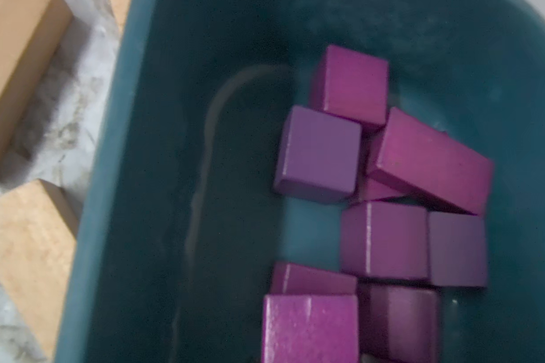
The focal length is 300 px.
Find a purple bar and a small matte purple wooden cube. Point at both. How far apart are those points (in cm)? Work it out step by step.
Purple bar: at (457, 232), depth ~ 13.4 cm
Small matte purple wooden cube: at (321, 139), depth ~ 12.0 cm
Offset across the image ~ 7.1 cm
Depth offset = 13.4 - 12.0 = 1.4 cm
Straight-line distance = sqrt(offset across the image**2 + depth offset**2) = sqrt(7.1**2 + 1.4**2) = 7.2 cm
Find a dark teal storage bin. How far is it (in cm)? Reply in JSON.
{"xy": [241, 7], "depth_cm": 11.2}
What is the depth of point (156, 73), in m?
0.084
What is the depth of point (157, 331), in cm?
11.2
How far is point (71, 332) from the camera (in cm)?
6.3
